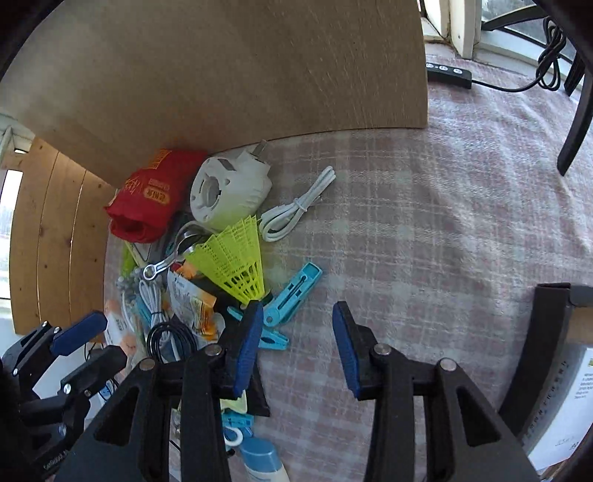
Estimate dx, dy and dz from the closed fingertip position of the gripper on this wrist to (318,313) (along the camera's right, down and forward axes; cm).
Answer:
(1.4, 0.8, 2.4)

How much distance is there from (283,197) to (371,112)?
98 millimetres

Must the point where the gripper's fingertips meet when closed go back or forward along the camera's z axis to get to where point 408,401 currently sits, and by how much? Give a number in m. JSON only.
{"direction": "back", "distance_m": 0.081}

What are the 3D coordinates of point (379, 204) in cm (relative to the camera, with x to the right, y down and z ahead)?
(5.5, -2.9, 14.3)

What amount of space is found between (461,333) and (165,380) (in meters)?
0.160

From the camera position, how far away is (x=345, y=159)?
157 mm

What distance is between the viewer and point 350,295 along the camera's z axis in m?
0.145

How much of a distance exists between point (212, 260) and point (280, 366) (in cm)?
9.5

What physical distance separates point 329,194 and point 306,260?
50mm

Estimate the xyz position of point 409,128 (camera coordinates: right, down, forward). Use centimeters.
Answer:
(8.5, -9.0, 13.9)

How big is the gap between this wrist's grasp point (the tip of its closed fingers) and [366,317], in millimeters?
46

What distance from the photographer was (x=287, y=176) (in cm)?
17.8

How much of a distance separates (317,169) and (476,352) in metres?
0.176

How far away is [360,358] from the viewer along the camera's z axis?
0.235ft

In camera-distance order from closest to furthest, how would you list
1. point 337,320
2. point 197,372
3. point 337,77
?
point 197,372 → point 337,320 → point 337,77

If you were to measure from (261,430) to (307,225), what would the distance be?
18.8 cm

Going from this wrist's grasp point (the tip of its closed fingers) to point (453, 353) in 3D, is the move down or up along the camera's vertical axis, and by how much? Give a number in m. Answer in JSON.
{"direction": "down", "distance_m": 0.031}

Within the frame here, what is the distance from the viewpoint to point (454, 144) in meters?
0.122

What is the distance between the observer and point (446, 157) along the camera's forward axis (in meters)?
0.125

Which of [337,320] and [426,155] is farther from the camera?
[426,155]

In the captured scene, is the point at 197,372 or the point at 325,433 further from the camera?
the point at 325,433

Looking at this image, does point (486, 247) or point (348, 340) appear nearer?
point (348, 340)

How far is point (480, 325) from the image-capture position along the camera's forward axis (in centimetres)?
10.5

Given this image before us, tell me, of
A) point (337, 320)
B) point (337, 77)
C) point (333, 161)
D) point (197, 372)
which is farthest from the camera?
point (333, 161)

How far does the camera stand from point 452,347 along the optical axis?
11.1cm

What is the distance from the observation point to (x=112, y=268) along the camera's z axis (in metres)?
0.308

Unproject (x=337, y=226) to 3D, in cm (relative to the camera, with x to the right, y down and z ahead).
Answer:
(2.8, -1.5, 15.5)
